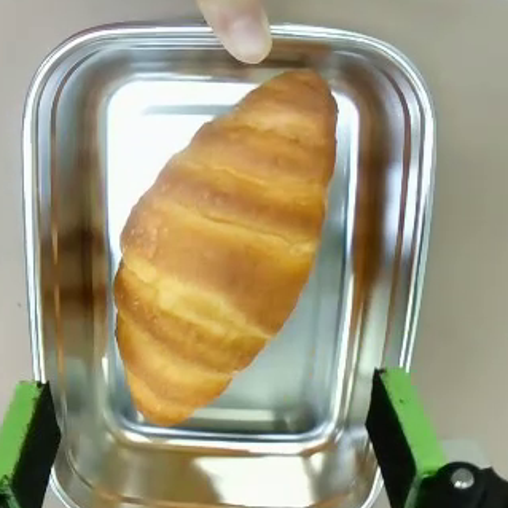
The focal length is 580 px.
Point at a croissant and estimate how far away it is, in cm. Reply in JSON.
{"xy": [225, 246], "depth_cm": 18.4}
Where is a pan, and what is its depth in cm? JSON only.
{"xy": [395, 317], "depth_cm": 18.5}
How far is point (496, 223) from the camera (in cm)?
22.1
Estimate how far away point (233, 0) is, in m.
0.149
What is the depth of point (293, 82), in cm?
19.3
